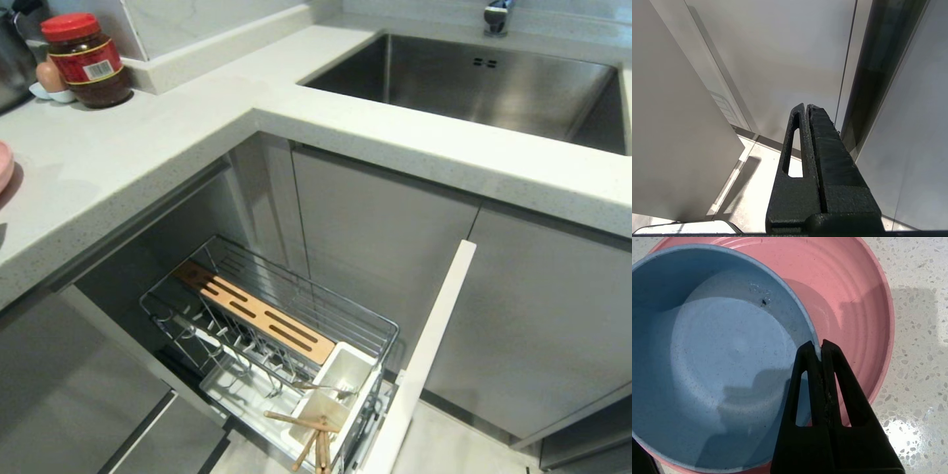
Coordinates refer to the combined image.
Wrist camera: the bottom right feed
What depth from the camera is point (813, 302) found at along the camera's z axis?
186 mm

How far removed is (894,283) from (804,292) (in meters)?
0.066

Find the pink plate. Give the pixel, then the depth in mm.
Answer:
[851, 294], 176 mm

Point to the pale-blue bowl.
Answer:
(704,356)

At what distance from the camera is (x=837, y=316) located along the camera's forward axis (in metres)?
0.179

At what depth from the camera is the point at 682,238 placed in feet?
0.647

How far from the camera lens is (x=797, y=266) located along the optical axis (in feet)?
0.629

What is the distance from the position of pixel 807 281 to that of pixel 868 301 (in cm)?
4.9

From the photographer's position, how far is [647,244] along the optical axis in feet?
0.802

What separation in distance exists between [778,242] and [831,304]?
0.065 metres

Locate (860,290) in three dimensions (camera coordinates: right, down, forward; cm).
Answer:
(4.8, -4.5, 17.2)

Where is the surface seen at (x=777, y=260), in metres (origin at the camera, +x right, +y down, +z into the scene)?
(-0.010, -0.075, 0.197)

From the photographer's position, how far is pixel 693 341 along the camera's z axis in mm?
187

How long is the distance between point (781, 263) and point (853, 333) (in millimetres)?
79

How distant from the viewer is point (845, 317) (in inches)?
6.99

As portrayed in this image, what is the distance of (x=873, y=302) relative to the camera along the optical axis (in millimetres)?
165
